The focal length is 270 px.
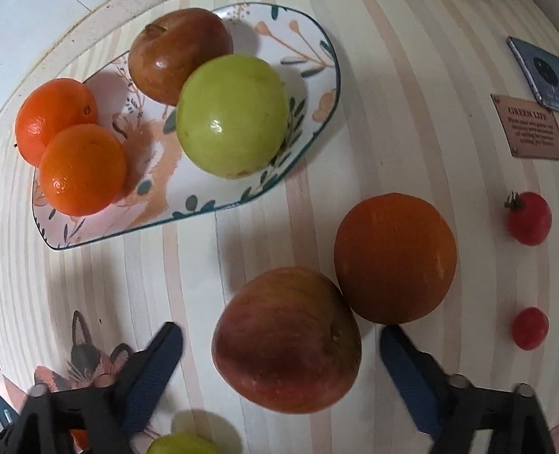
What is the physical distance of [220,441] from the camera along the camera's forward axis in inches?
5.59

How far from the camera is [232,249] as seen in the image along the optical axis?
0.15m

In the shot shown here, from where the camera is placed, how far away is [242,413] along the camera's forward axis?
0.14 meters

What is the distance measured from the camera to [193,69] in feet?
0.38

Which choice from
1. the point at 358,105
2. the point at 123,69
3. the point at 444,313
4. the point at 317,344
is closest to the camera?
the point at 317,344

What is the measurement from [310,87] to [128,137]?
137mm

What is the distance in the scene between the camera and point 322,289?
0.10 metres

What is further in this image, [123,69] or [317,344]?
[123,69]

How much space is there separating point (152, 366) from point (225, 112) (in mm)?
100

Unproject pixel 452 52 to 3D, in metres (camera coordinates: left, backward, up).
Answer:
(-0.125, -0.134, 0.133)

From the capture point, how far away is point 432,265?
0.08 meters

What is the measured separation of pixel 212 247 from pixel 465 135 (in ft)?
0.57

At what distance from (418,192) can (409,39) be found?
121 mm

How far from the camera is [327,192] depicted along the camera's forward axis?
0.14m

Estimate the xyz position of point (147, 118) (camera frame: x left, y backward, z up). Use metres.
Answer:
(0.097, -0.170, 0.083)

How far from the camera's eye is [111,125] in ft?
0.59

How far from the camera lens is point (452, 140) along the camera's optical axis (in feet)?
0.43

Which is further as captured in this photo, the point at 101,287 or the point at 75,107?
the point at 101,287

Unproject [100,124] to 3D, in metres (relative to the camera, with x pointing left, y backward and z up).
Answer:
(0.155, -0.182, 0.093)

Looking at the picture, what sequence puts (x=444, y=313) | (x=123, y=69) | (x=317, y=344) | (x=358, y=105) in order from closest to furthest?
(x=317, y=344) < (x=444, y=313) < (x=358, y=105) < (x=123, y=69)

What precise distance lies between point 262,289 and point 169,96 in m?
0.12

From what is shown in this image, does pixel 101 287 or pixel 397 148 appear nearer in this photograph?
pixel 397 148

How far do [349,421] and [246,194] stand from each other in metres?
0.14
